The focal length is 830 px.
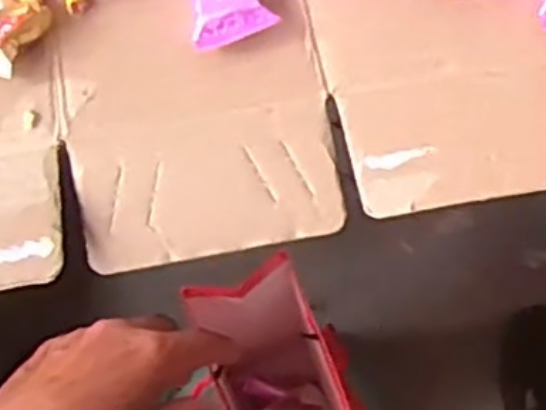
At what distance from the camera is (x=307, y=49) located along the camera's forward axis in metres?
0.450

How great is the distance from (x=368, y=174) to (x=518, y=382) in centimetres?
45.4

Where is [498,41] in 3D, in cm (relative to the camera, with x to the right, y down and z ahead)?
(12.2, -8.8, 44.2)

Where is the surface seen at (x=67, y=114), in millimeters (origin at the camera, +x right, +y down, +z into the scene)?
(-108, -48, 441)

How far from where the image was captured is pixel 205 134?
0.444m

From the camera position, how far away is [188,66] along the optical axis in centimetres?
44.9

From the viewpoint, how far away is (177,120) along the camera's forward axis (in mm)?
446

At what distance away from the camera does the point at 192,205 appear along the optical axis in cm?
44.2

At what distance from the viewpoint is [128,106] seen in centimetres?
44.6

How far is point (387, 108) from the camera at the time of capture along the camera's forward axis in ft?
1.427

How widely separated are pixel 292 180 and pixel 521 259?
542 millimetres

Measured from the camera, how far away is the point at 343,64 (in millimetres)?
445

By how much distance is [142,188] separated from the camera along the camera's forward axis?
44.3 centimetres

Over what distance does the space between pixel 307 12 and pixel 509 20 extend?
110 millimetres

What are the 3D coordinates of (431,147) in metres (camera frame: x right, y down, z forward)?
(0.083, -0.030, 0.428)
